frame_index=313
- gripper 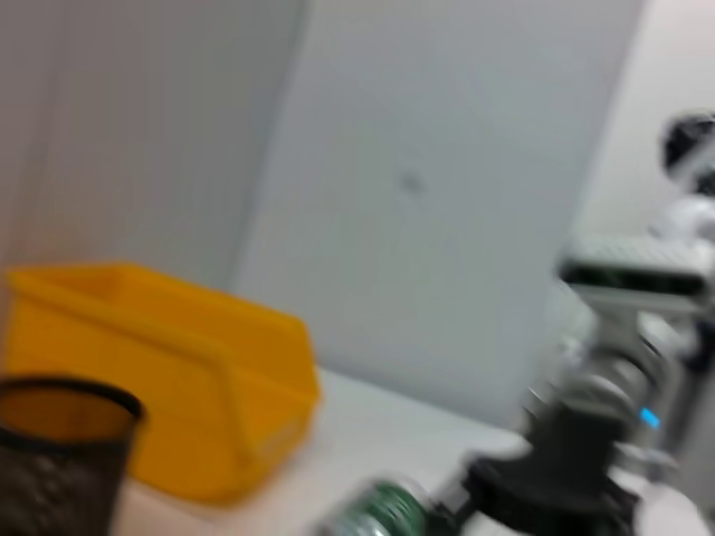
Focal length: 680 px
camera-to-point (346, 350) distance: 87 cm
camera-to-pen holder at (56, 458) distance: 30 cm
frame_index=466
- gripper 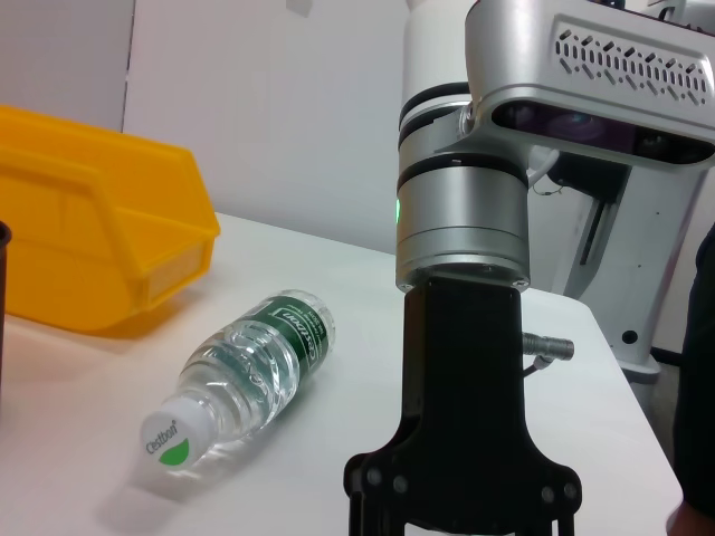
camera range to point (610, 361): 63 cm
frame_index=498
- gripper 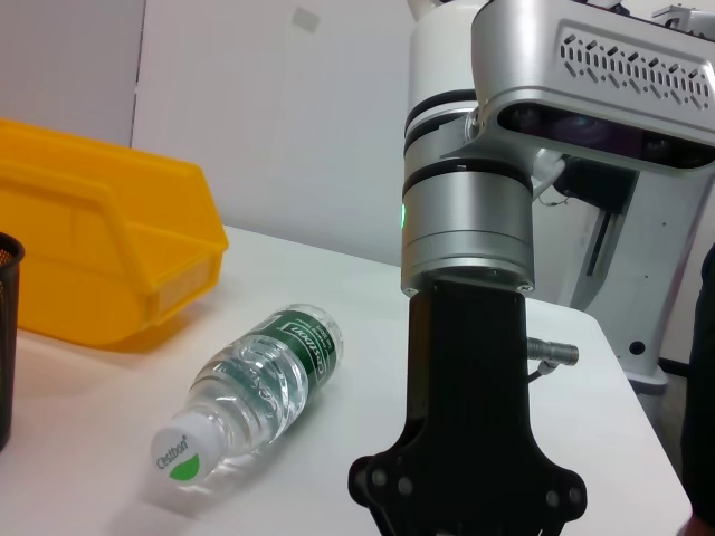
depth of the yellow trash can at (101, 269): 45 cm
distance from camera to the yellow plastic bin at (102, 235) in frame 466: 44 cm
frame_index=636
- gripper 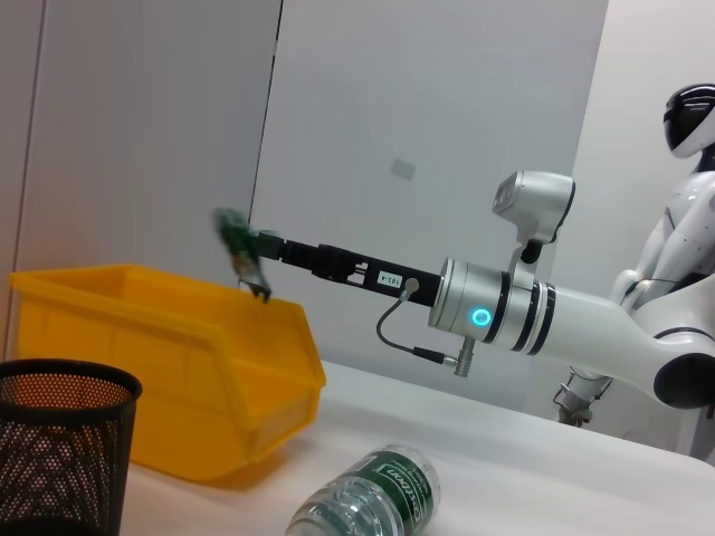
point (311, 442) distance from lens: 60 cm
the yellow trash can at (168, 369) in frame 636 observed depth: 48 cm
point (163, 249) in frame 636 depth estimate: 73 cm
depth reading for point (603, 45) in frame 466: 21 cm
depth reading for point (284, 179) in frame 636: 89 cm
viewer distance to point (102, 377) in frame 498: 44 cm
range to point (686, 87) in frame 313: 225 cm
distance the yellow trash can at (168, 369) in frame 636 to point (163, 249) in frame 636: 28 cm
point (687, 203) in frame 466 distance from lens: 189 cm
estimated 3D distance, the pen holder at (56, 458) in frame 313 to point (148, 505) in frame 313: 17 cm
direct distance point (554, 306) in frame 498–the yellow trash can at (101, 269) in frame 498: 53 cm
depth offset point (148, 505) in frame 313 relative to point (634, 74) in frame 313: -183 cm
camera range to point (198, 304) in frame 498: 59 cm
